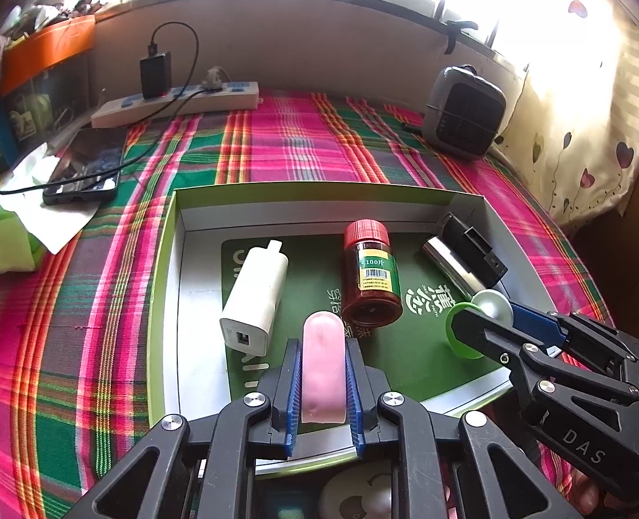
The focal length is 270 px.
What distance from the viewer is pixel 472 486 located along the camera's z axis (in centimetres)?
4.1

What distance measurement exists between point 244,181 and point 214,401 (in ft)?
0.55

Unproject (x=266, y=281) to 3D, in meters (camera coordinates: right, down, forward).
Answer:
(-0.022, 0.009, 0.111)

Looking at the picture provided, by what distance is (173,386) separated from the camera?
96 millimetres

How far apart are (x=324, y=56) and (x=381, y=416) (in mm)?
527

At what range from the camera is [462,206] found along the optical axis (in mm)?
206

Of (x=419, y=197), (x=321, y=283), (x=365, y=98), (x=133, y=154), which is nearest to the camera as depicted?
(x=321, y=283)

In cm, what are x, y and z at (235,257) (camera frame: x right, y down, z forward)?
(-5.0, -0.2, 15.7)

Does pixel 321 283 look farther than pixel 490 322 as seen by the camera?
Yes

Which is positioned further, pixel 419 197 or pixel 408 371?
pixel 419 197

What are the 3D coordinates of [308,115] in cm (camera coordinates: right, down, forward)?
(-1.4, -19.8, 33.4)

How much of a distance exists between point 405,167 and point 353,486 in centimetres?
29.0

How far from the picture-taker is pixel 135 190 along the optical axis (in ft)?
0.61

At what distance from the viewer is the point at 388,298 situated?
12.2 cm

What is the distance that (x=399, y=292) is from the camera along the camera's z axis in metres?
0.13

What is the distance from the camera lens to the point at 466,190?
11.17 inches

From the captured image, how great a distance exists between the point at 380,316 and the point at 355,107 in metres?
0.39

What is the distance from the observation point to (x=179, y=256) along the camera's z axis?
0.14m

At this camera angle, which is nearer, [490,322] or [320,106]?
[490,322]

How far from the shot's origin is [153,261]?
0.15 meters

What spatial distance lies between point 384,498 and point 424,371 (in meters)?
0.07

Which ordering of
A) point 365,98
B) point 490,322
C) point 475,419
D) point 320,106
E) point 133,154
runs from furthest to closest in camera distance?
point 365,98, point 320,106, point 133,154, point 490,322, point 475,419

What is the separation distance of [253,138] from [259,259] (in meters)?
0.20
